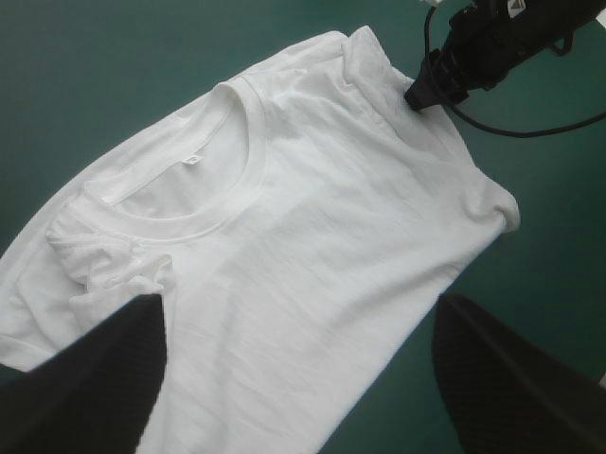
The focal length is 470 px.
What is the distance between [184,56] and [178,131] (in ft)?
0.274

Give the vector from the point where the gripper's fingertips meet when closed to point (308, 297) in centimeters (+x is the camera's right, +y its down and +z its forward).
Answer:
(0.6, 5.1, 29.1)

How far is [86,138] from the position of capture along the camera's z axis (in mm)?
415

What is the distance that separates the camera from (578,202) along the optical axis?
50.9 centimetres

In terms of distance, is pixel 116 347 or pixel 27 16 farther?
pixel 27 16

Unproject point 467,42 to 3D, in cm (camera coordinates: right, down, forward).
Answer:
(14.6, -14.1, 41.0)

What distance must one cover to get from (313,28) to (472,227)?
0.267 m

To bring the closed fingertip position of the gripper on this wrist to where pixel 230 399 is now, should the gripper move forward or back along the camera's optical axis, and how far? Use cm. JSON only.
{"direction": "forward", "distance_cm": 25.0}

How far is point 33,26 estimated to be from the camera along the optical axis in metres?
0.440

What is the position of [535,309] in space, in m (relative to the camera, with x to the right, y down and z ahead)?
(0.228, 0.103, 0.457)

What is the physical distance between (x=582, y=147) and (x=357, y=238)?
0.300 metres

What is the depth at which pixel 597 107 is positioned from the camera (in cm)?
56.1

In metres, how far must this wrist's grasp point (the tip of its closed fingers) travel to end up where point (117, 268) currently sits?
0.282

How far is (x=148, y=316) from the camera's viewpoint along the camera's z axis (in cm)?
10.6

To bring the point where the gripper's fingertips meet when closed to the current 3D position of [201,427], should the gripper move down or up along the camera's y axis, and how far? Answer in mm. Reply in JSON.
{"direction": "down", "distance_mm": 138}

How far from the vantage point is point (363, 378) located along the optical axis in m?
0.399

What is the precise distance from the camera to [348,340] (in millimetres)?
407

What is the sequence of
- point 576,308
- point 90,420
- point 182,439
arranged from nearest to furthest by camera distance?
1. point 90,420
2. point 182,439
3. point 576,308

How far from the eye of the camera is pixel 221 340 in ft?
1.254

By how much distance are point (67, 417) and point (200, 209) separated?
34.6 cm

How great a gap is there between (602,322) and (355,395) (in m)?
0.268

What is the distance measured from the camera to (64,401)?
0.072 metres

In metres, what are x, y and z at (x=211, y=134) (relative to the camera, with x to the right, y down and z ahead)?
(-0.082, -0.065, 0.441)

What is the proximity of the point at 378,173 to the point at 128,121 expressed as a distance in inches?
9.52

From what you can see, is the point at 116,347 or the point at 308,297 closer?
the point at 116,347

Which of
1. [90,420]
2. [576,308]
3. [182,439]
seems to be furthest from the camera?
[576,308]
